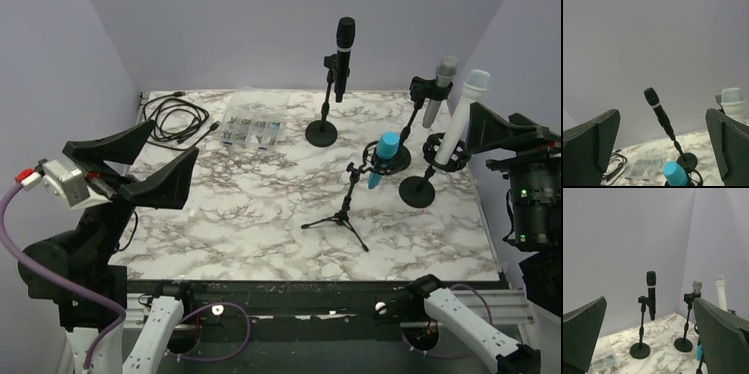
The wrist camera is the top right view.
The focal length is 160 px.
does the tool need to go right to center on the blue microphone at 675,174 Yes
